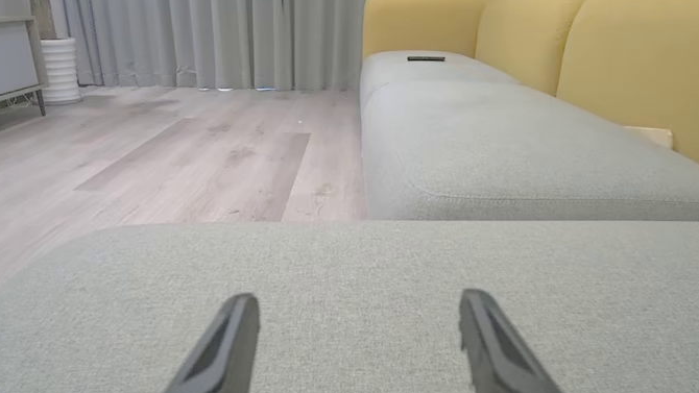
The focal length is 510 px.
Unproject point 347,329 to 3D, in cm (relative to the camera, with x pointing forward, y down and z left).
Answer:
(32.6, 8.8, 0.1)

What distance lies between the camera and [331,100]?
347.4 cm

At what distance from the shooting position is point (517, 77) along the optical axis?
82.15 inches

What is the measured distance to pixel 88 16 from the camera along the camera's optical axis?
3806 mm

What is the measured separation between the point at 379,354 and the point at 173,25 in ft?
13.000

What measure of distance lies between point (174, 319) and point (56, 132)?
251.8cm

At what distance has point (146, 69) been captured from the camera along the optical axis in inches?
153.91

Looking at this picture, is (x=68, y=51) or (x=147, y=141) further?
(x=68, y=51)

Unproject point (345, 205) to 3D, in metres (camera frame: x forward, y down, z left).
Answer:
(1.641, 0.032, 0.012)

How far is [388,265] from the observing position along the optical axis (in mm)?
414

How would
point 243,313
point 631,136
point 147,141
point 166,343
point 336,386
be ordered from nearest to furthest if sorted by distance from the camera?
point 243,313 < point 336,386 < point 166,343 < point 631,136 < point 147,141

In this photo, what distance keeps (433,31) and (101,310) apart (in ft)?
9.217

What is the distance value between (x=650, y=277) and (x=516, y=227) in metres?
0.149

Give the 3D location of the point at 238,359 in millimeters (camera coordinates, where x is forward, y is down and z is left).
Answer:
(88, 29, 20)

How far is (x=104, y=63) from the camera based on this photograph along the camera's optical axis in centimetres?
389.9

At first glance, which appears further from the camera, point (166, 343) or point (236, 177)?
point (236, 177)

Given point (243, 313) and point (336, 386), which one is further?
point (336, 386)

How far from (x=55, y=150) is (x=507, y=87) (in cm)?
183.1

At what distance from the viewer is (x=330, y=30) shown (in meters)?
3.826

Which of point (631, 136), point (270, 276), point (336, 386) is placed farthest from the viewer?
point (631, 136)

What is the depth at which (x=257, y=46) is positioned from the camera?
12.648ft

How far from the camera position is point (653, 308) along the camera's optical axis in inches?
13.69

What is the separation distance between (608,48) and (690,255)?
1122 mm
